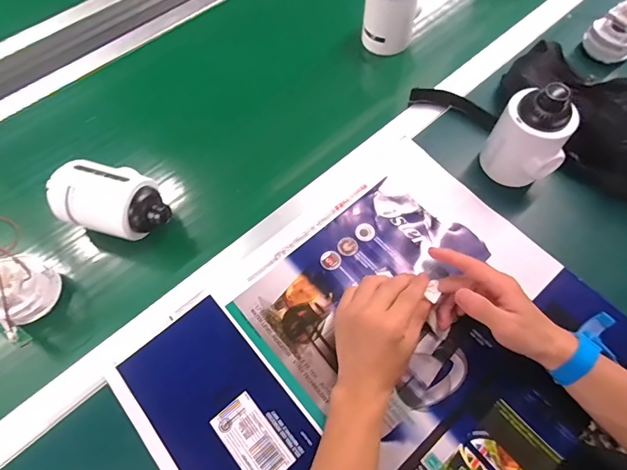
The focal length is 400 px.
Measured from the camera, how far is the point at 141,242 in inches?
19.55

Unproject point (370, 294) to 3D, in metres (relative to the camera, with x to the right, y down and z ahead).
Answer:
(0.056, 0.059, 0.392)

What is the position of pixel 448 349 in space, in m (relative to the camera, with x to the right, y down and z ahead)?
(0.145, 0.124, 0.426)

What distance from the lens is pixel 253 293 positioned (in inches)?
18.12

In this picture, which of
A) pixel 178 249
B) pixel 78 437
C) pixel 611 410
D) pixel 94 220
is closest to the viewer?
pixel 611 410

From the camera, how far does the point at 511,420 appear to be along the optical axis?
1.290 feet

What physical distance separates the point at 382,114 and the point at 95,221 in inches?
27.16

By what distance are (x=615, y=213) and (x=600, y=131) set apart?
10.5 cm

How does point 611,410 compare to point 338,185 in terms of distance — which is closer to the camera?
point 611,410

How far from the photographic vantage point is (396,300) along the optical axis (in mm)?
378

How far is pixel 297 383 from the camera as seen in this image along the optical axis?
0.41 meters

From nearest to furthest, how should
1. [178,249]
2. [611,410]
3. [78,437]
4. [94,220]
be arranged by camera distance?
[611,410] → [78,437] → [94,220] → [178,249]

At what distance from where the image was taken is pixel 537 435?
0.39 meters

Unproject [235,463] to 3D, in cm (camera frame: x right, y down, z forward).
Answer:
(-7.5, 22.2, 38.3)

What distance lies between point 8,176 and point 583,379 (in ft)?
3.09

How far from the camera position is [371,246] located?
483 millimetres

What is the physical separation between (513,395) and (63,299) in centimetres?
51.7

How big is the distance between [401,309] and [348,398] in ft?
0.32

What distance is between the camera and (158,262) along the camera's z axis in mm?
522

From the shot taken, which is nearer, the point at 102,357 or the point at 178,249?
the point at 102,357

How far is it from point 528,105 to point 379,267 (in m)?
0.25

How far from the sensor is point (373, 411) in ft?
1.21

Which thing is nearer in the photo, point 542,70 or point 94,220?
point 94,220
